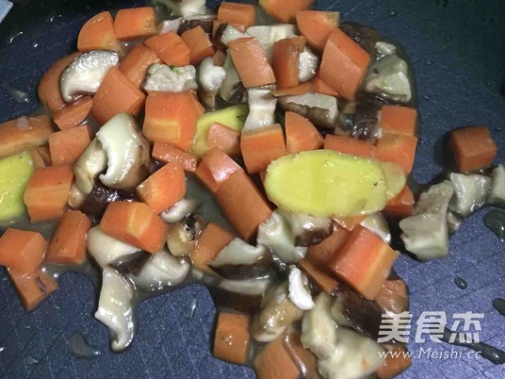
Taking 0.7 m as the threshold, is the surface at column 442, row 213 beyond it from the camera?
nope
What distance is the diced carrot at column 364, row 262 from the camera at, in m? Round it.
Looks like 0.31 m.
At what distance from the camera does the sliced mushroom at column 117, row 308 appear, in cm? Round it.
Maybe 32 cm.
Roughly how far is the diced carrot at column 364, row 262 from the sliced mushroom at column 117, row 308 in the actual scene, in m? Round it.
I get 0.08 m.
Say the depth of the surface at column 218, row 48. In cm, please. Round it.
That's 36 cm.
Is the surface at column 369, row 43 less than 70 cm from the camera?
yep
